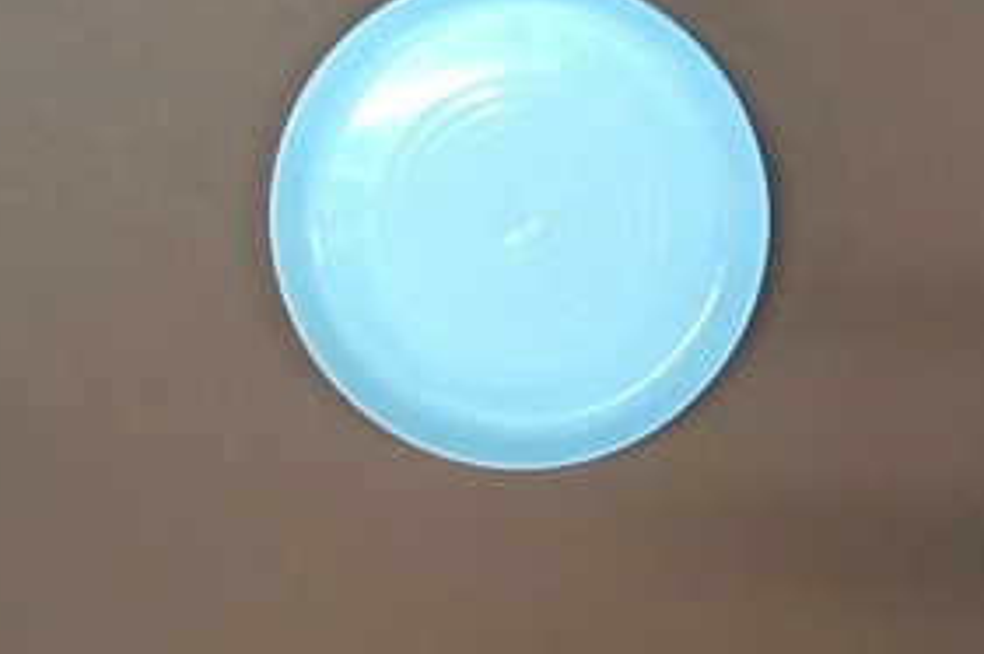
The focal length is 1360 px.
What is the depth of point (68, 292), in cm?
53.1
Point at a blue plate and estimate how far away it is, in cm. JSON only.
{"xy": [520, 267], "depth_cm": 52.2}
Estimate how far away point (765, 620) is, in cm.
54.9
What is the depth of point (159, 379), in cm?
53.6
